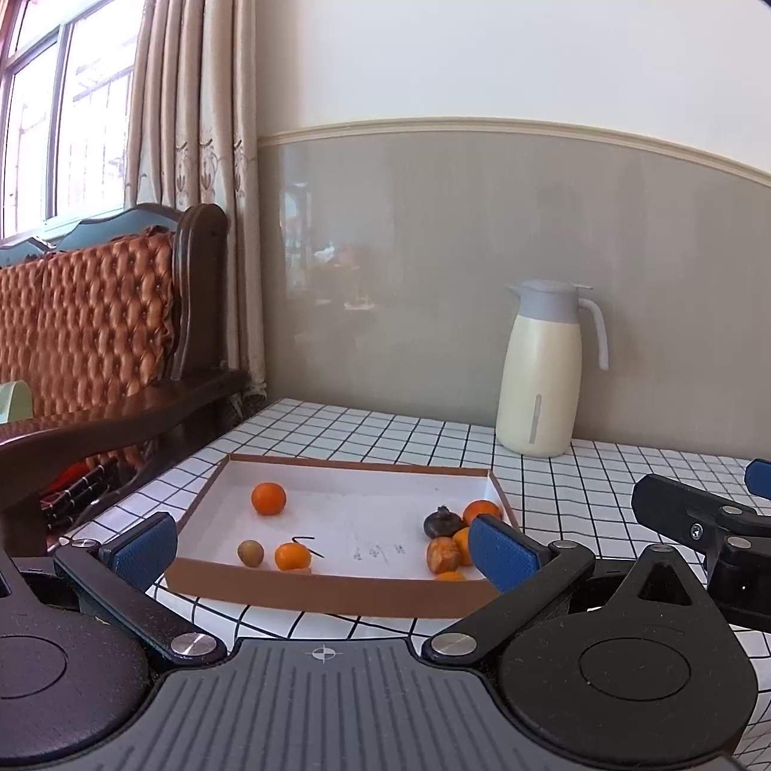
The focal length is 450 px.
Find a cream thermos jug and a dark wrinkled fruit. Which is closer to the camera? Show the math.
Cream thermos jug: at (541, 368), depth ≈ 60.8 cm
Dark wrinkled fruit: at (441, 522), depth ≈ 44.6 cm
Compare the depths: 44.6 < 60.8
Answer: dark wrinkled fruit
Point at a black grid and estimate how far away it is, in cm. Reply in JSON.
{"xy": [591, 474], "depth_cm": 58.6}
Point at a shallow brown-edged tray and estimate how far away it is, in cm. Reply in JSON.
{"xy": [324, 586], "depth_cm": 34.3}
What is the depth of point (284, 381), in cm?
94.9
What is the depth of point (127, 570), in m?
0.10
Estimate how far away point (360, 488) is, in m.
0.54
